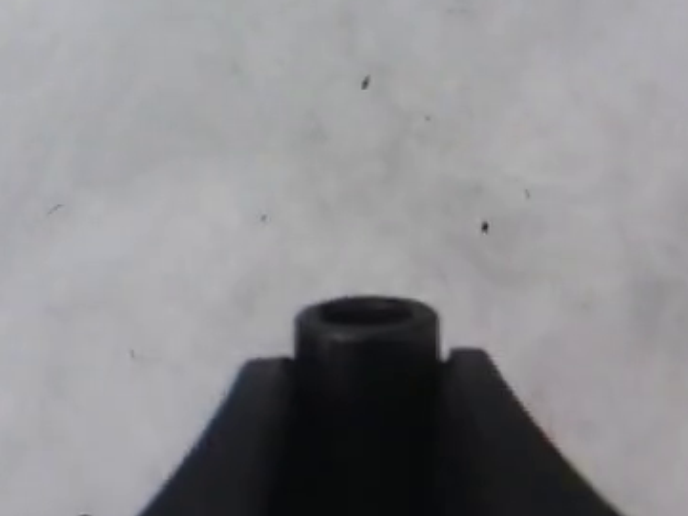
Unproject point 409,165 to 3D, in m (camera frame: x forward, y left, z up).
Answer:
(0.278, -0.020, 0.028)

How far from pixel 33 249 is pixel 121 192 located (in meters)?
0.036

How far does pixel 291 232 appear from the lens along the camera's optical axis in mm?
287

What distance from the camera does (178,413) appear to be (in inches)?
11.61

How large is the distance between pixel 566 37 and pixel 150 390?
0.543 ft

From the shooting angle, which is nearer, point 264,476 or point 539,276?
point 264,476

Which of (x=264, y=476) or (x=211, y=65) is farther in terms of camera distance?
(x=211, y=65)

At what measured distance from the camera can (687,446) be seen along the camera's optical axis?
254mm

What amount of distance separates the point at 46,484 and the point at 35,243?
75 millimetres

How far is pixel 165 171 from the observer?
300mm

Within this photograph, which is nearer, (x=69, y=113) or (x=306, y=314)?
(x=306, y=314)

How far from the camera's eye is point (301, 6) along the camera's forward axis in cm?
28.9

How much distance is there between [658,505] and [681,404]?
0.087 feet

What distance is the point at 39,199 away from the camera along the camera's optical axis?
31.2 cm

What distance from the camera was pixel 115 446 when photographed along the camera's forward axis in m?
0.300

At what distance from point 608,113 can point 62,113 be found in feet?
0.578

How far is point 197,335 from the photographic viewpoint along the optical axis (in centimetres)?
29.4

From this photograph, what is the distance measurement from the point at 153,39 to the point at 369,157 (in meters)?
0.084

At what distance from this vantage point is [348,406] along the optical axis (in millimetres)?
107

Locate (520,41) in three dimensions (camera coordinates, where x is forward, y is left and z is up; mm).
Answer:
(270, -52, 64)

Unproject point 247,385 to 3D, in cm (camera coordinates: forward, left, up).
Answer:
(11.1, 1.1, -1.4)
